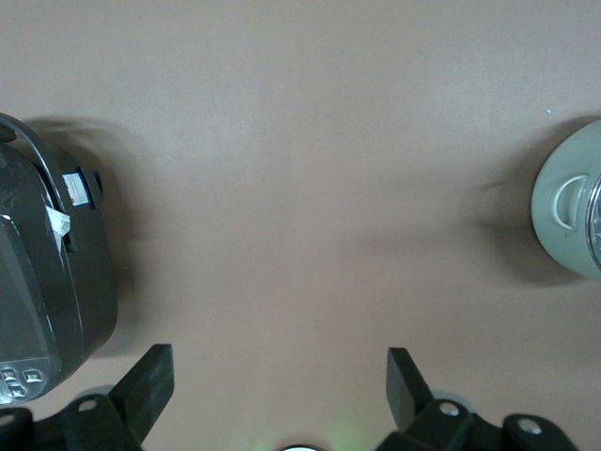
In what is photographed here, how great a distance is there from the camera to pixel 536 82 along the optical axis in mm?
546

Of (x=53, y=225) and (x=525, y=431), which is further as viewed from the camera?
(x=53, y=225)

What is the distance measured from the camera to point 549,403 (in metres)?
0.666

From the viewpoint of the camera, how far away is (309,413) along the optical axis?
68.0 cm

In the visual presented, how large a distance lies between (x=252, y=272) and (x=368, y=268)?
198 mm

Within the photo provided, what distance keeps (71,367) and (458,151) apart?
2.113 ft

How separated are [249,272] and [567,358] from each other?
1.928 feet

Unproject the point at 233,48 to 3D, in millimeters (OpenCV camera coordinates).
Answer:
(-105, -272, 543)

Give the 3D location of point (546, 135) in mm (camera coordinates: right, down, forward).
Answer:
(379, -146, 563)

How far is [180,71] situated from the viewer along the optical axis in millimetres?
551

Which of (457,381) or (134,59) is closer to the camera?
(134,59)

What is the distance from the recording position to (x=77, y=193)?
1.637 feet

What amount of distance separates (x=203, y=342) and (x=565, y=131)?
0.693 metres

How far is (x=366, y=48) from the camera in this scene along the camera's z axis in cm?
54.0

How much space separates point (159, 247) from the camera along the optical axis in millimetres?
614

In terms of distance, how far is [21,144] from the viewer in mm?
455

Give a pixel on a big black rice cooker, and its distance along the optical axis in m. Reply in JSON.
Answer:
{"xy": [56, 282], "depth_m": 0.453}

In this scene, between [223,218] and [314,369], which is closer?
[223,218]
